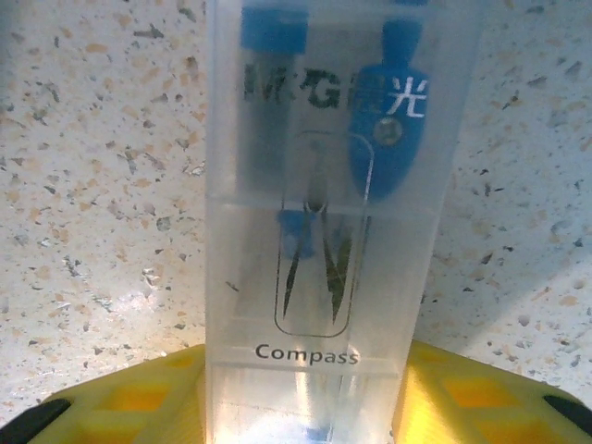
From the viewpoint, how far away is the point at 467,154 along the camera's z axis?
0.245ft

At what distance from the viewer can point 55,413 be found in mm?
60

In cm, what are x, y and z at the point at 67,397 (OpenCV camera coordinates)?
(-4.1, 3.1, 6.5)

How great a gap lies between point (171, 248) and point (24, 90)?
0.140 feet

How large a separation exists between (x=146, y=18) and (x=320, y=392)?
3.29 inches

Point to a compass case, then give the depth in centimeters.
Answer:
(333, 231), 6.7 centimeters

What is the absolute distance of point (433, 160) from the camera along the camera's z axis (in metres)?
0.07

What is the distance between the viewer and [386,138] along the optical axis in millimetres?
63

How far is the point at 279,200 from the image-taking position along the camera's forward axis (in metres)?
0.07

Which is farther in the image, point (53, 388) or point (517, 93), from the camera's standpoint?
point (53, 388)

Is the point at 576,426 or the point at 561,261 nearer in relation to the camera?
the point at 576,426

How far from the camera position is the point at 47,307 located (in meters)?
0.09

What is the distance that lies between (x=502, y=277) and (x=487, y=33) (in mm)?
52

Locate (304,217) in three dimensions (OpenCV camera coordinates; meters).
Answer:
(0.001, -0.001, 0.067)

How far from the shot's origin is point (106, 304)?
0.09m

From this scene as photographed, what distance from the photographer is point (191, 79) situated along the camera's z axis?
0.230 feet
